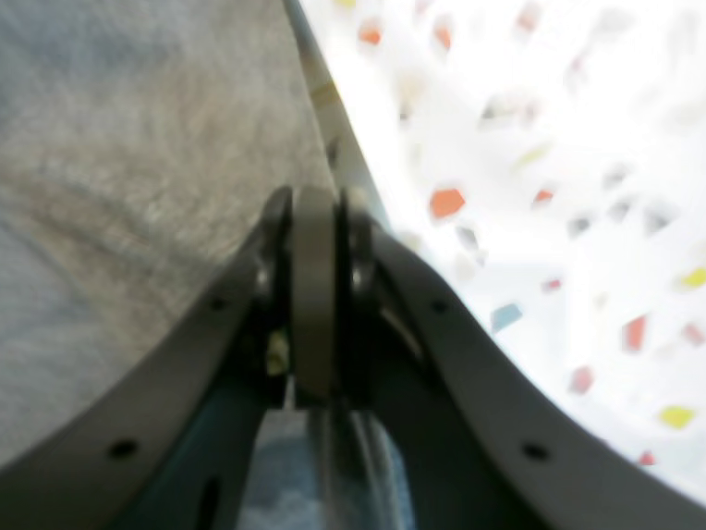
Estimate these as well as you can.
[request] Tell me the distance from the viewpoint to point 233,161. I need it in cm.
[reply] 17.0
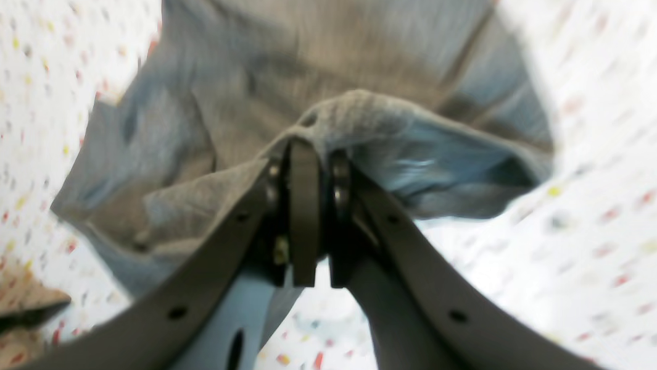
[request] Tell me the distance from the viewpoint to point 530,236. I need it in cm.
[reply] 25.9
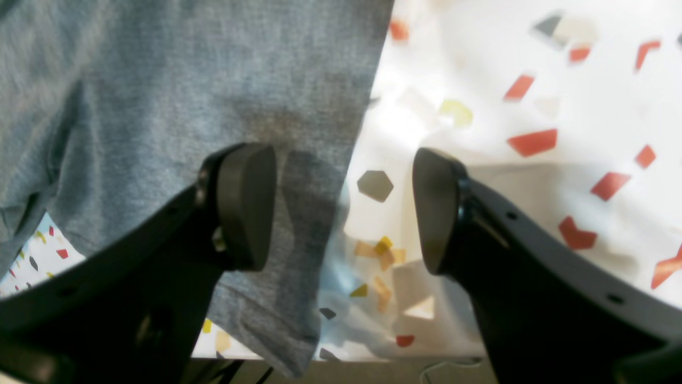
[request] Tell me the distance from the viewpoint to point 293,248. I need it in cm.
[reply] 13.6
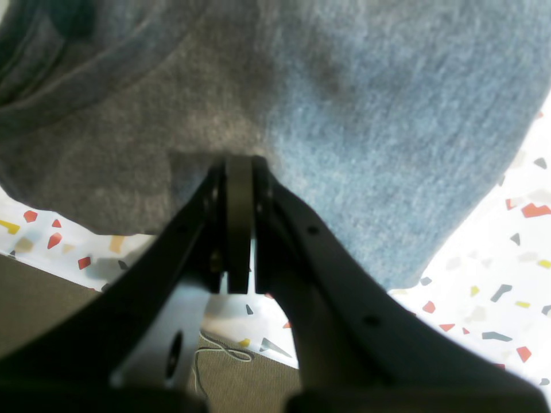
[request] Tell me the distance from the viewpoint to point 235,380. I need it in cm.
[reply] 109.6
